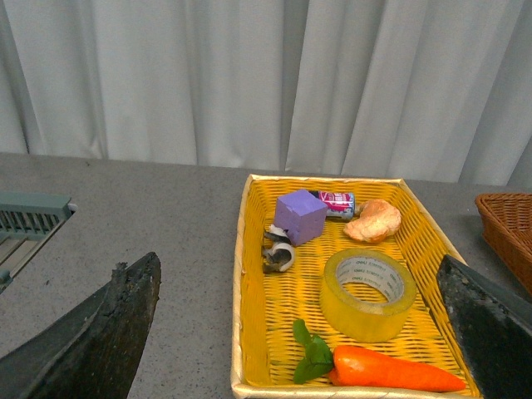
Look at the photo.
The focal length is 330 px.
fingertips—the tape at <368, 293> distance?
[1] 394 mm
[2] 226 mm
1
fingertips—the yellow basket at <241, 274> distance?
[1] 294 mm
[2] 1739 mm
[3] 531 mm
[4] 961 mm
1
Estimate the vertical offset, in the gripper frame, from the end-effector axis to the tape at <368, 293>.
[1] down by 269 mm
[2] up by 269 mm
1
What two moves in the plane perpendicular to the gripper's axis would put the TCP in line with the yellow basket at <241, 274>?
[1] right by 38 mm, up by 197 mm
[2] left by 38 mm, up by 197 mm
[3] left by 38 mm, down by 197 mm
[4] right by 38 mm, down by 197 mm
3
